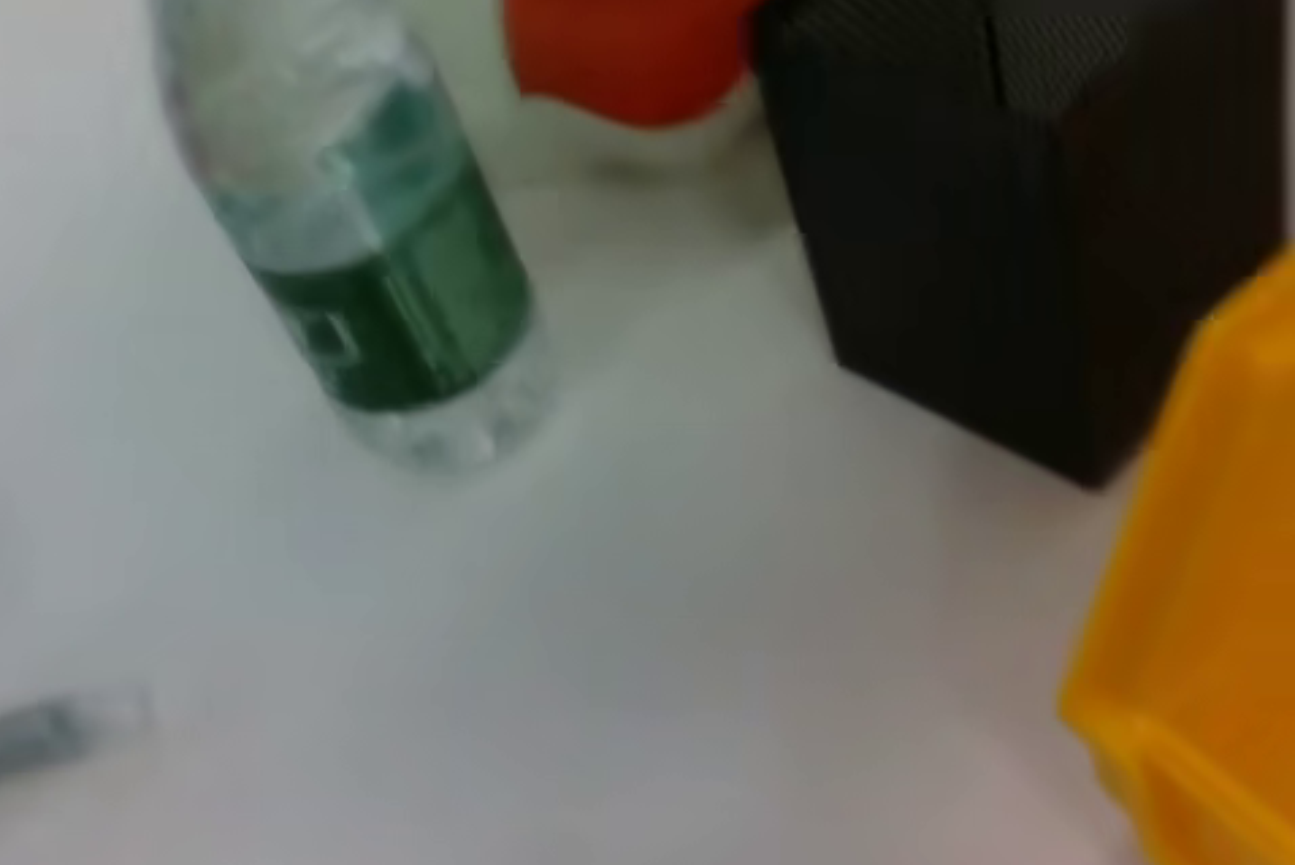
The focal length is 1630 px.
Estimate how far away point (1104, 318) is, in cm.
31.6
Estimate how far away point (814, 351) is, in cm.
40.0
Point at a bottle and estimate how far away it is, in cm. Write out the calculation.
Position in the image: (356, 239)
Endpoints: (201, 196), (434, 62)
Span in the image = sqrt((434 - 201)^2 + (196 - 62)^2) = 269 px
True span: about 5.8 cm
Distance = focal length * true span / span in the image = 1630 * 5.8 / 269 = 35.1 cm
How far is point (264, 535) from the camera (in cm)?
42.1
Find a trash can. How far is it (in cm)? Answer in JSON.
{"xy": [1220, 700], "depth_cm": 25.1}
